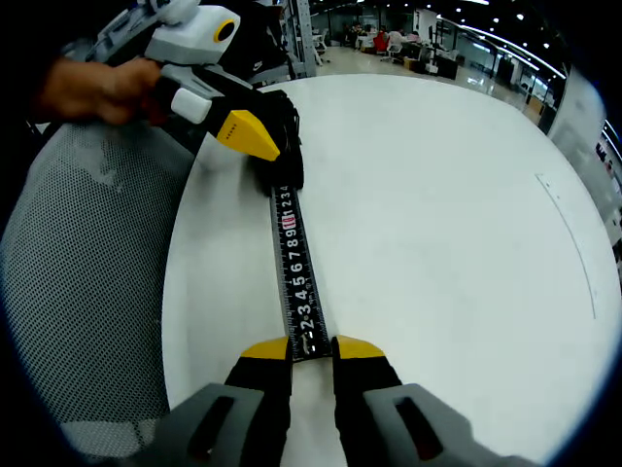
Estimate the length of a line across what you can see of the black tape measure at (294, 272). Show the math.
Real size ≈ 2.2 cm
Edges: (279, 276), (312, 269)
Size in the image = √((312 - 279)² + (276 - 269)²) = 34 px
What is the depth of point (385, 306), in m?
0.13
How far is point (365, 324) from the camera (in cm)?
12.9
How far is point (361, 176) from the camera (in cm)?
19.8
